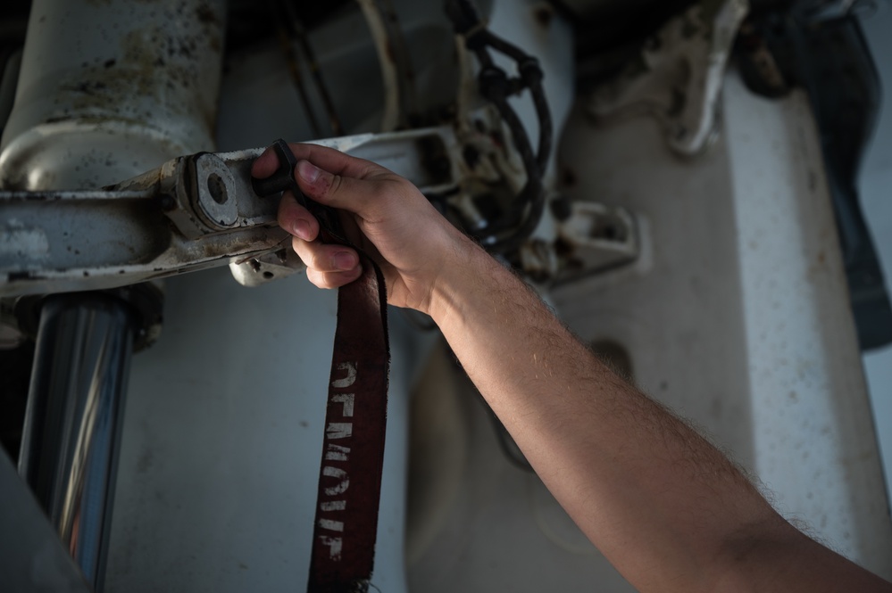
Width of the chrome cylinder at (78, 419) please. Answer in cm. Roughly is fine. The real-world width of the chrome cylinder at (78, 419) is close to 8 cm.
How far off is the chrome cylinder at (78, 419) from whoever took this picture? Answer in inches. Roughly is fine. From the lens, the chrome cylinder at (78, 419) is about 46 in away.
